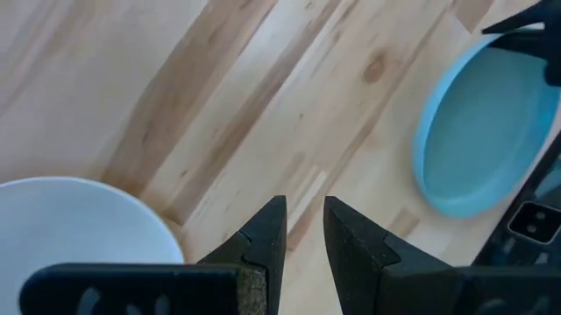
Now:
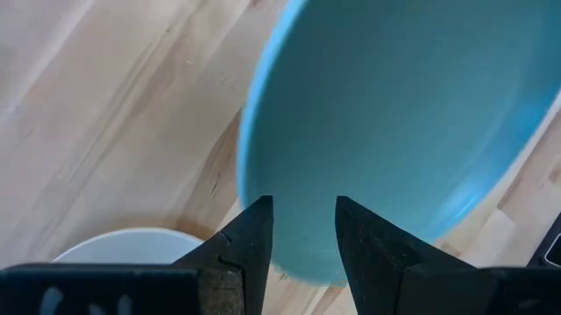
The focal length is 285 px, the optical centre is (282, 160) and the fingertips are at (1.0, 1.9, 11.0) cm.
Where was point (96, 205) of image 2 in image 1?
[8, 150]
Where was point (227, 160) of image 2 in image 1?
[159, 108]
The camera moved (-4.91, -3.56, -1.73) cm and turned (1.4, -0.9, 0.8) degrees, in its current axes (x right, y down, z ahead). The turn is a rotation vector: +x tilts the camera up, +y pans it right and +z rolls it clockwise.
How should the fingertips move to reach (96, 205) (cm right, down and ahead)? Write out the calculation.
In image 1: (8, 150)
Lens distortion: small
With the camera's turn undone = (8, 150) rotated by (-1.4, 0.9, -0.8) degrees = (17, 161)
Parallax in x = 17 − 96 = -79 px
Pixels from centre = 17 − 282 = -265 px
Depth = (focal length × move right − pixels from centre × move ahead) ÷ parallax = (285 × (-4.91) − (-265) × (-1.73)) ÷ (-79) = (-1399.35 − 458.45) ÷ (-79) = -1857.8 ÷ (-79) = 23.5 cm
Right of the camera ≈ -15.5 cm
Down from the camera ≈ 3.8 cm
Offset = (right, down, depth) − fingertips = (-15.5, 3.8, 23.5) − (1.0, 1.9, 11.0) = (-16.5, 1.9, 12.5) cm
Between the fingers? no
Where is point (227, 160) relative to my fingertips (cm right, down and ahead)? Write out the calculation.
In image 1: (159, 108)
Lens distortion: small
With the camera's turn undone = (159, 108) rotated by (-1.4, 0.9, -0.8) degrees = (164, 117)
Parallax in x = 164 − 227 = -63 px
Pixels from centre = 164 − 282 = -118 px
Depth = (focal length × move right − pixels from centre × move ahead) ÷ parallax = (285 × (-4.91) − (-118) × (-1.73)) ÷ (-63) = (-1399.35 − 204.14) ÷ (-63) = -1603.49 ÷ (-63) = 25.5 cm
Right of the camera = (x − centre x) × depth ÷ focal length = (227 − 282) × 25.5 ÷ 285 = -4.9 cm
Down from the camera = (y − centre y) × depth ÷ focal length = (160 − 160) × 25.5 ÷ 285 = 0.0 cm
Offset = (right, down, depth) − fingertips = (-4.9, 0.0, 25.5) − (1.0, 1.9, 11.0) = (-5.9, -1.9, 14.5) cm
Between the fingers? no
